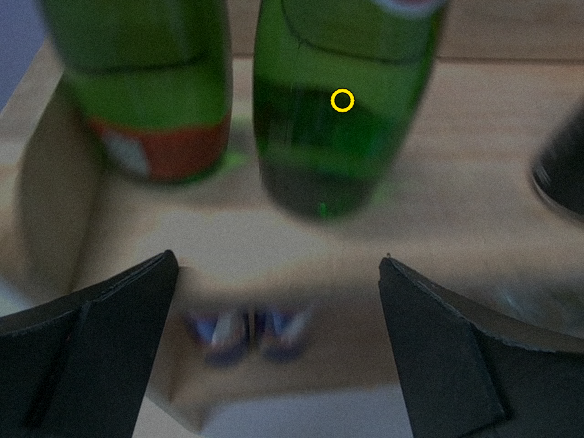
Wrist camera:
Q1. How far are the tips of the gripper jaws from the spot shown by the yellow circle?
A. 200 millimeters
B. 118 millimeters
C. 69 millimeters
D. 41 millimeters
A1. C

